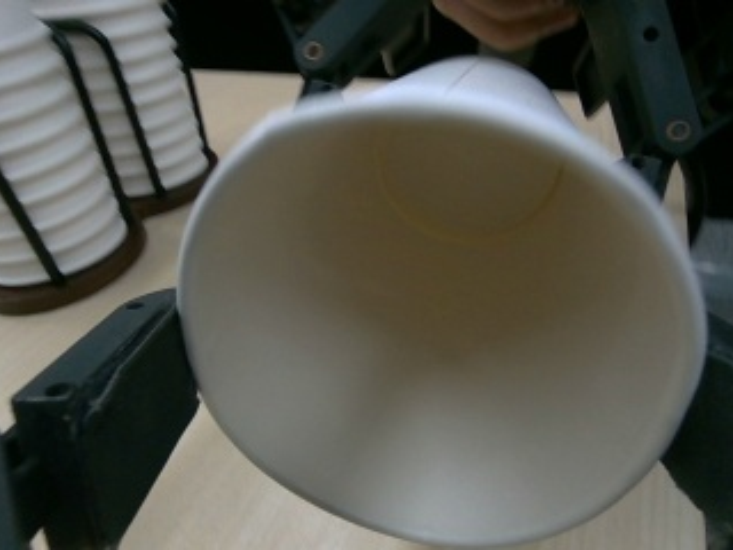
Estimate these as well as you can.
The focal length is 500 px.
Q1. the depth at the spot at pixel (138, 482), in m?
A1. 0.073

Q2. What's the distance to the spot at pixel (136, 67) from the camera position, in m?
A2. 0.309

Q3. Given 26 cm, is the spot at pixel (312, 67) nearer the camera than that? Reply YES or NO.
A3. YES

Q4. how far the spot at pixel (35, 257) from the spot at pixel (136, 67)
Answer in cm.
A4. 13.3

